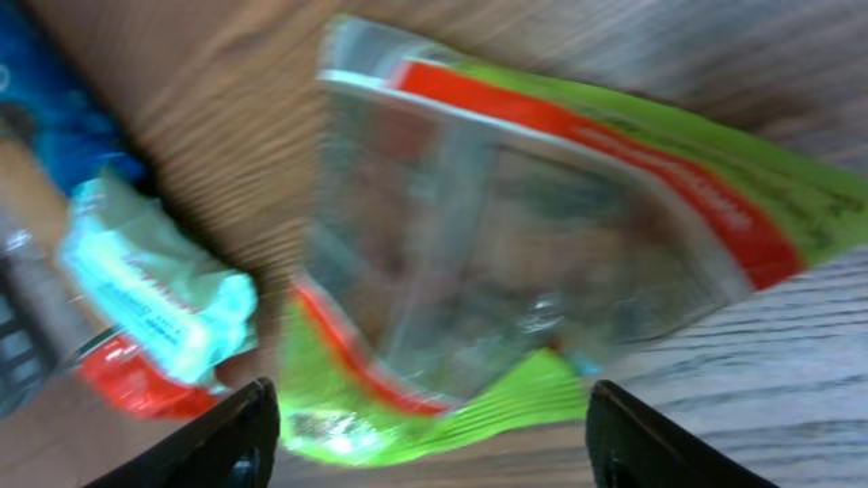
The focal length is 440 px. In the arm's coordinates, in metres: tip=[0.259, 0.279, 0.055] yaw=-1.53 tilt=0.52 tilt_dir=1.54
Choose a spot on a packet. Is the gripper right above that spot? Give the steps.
Packet: at (549, 216)
Where the gripper would land: (523, 286)
Offset right in the image ≈ 0.006 m
Offset up in the image ≈ 0.025 m
Image right, in the arm's axes = (cos(yaw), sin(yaw)) = (cos(-1.53), sin(-1.53)) = (0.041, -0.999)
Image up, in the arm's axes = (-sin(yaw), cos(yaw)) = (0.999, 0.041)
Move = offset right × image right + offset up × image up = 0.006 × (0.041, -0.999) + 0.025 × (0.999, 0.041) = (0.025, -0.005) m
Goal = tip + move = (0.259, 0.279) + (0.025, -0.005) = (0.284, 0.274) m
Distance to move = √(0.025² + (-0.005)²) = 0.025 m
Lined up (within 0.02 m)? 0.025 ≥ 0.02, so no
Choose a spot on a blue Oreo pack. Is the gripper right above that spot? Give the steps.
Blue Oreo pack: at (52, 115)
Where the gripper would land: (523, 286)
Offset right in the image ≈ -0.246 m
Offset up in the image ≈ 0.042 m
Image right, in the arm's axes = (cos(yaw), sin(yaw)) = (cos(-1.53), sin(-1.53)) = (0.041, -0.999)
Image up, in the arm's axes = (-sin(yaw), cos(yaw)) = (0.999, 0.041)
Move = offset right × image right + offset up × image up = -0.246 × (0.041, -0.999) + 0.042 × (0.999, 0.041) = (0.032, 0.247) m
Goal = tip + move = (0.259, 0.279) + (0.032, 0.247) = (0.291, 0.526) m
Distance to move = √(0.032² + 0.247²) = 0.249 m
Lined up (within 0.02 m)? 0.249 ≥ 0.02, so no
